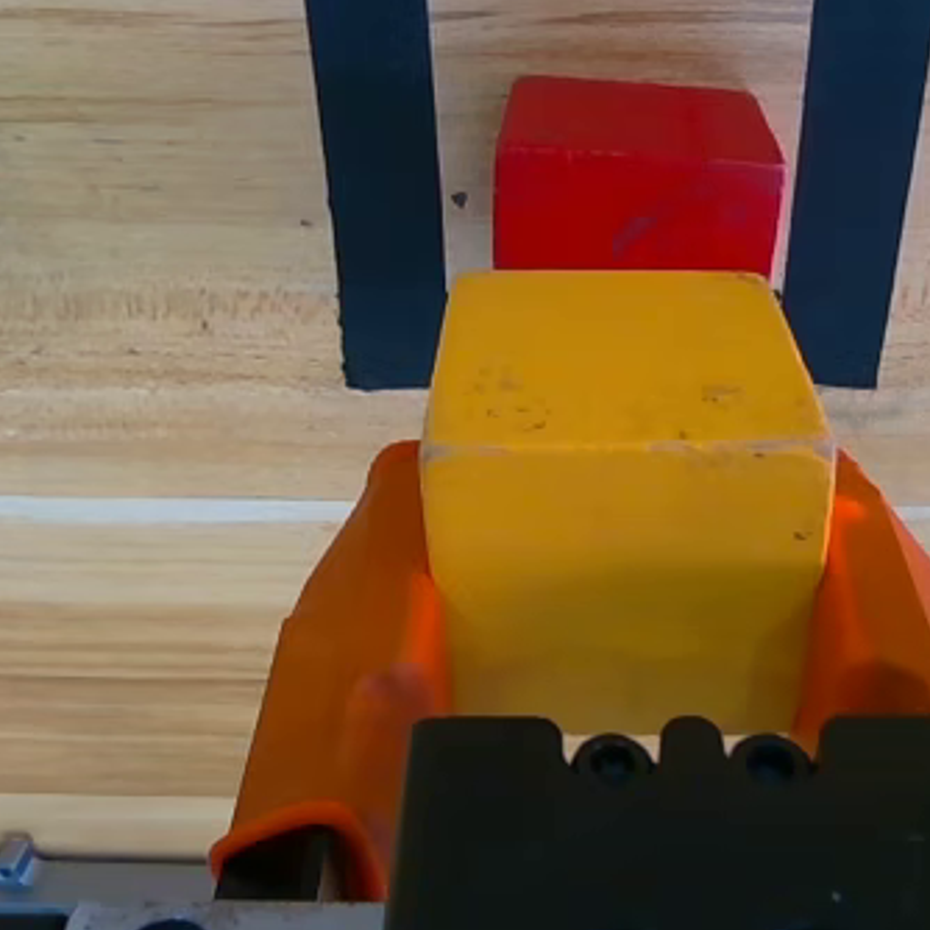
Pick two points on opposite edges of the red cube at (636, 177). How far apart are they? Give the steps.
True span ~ 3.9 cm
Edge pixels: (494, 171), (783, 185)
Span in pixels = sqrt((783 - 494)**2 + (185 - 171)**2) = 289 px
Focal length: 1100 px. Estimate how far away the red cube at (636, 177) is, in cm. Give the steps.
Distance = focal length * true span / span in pixels = 1100 * 3.9 / 289 = 14.8 cm
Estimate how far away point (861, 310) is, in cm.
20.1
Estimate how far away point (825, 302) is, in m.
0.20
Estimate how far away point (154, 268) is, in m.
0.20
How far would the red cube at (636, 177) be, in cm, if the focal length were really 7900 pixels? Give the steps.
Distance = focal length * true span / span in pixels = 7900 * 3.9 / 289 = 106.6 cm
